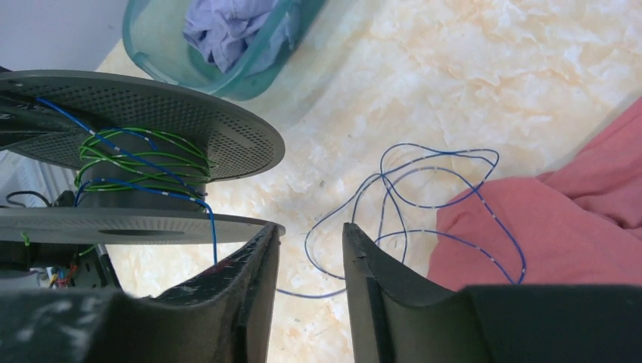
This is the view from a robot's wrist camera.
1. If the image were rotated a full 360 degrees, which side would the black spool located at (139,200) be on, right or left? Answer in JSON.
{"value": "left"}
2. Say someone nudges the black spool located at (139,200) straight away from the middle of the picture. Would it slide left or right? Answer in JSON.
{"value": "left"}
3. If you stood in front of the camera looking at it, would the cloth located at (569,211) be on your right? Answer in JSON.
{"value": "no"}
